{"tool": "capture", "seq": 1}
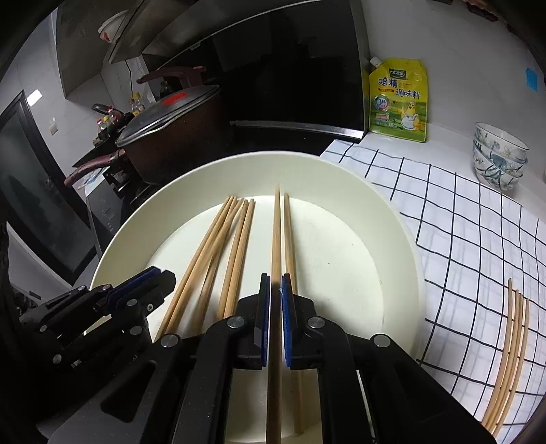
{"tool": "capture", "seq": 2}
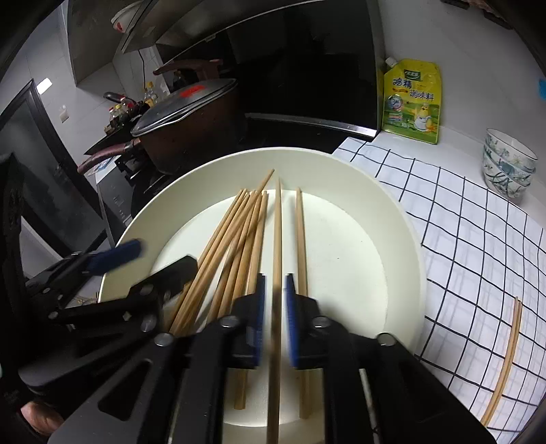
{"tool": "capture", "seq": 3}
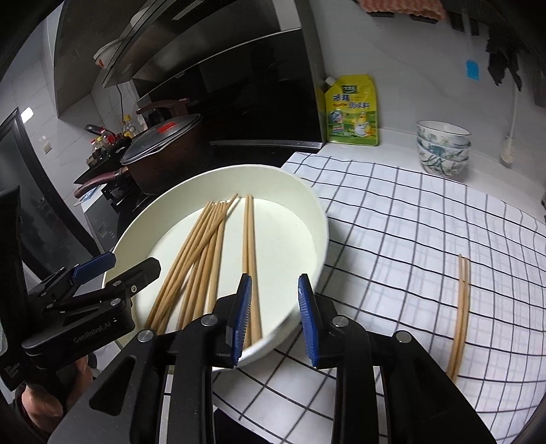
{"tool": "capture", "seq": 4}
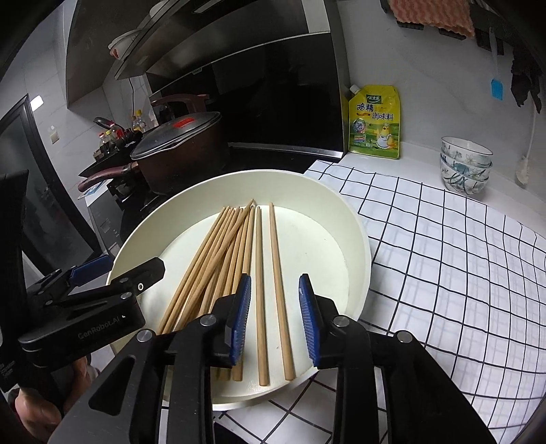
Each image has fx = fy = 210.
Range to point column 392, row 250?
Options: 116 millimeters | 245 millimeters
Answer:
245 millimeters
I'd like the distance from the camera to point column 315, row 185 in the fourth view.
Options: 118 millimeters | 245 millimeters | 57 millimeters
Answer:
245 millimeters
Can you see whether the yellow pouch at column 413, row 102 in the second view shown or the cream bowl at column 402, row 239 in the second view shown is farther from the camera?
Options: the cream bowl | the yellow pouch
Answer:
the yellow pouch
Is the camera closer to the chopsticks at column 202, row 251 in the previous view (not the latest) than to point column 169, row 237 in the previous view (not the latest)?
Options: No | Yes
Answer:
Yes
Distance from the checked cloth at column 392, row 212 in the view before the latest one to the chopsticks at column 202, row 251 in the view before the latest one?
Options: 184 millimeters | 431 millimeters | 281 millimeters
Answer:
281 millimeters
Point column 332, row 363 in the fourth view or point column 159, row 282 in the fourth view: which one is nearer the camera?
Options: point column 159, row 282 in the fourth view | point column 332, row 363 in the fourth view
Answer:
point column 332, row 363 in the fourth view
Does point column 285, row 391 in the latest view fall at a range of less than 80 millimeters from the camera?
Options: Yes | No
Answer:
No
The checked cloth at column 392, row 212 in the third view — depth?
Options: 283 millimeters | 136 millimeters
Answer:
283 millimeters
